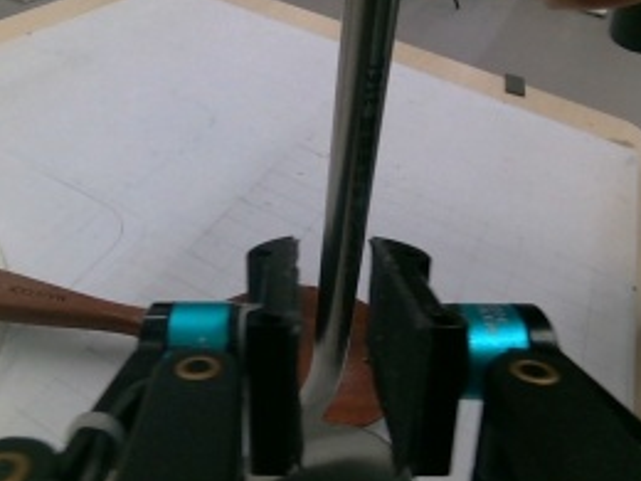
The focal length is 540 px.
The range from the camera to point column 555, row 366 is 7 centimeters.
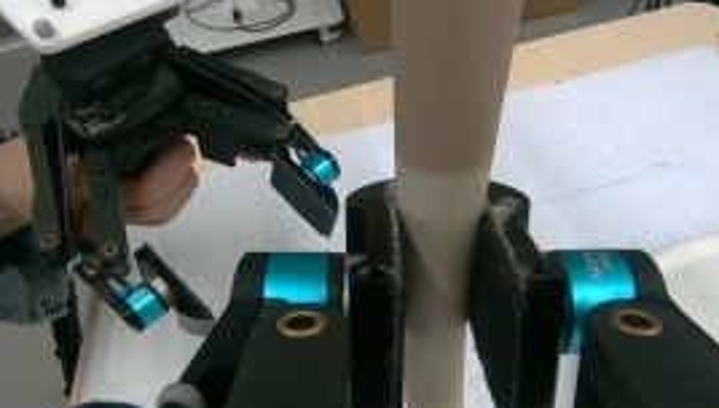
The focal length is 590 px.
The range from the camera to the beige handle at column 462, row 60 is 7 centimeters.
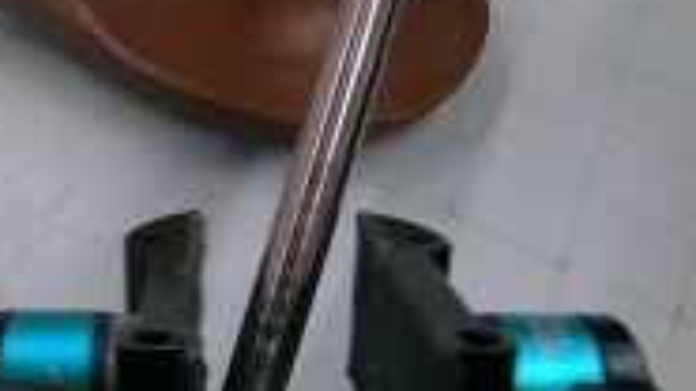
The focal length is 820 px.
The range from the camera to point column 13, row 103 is 17 centimeters.
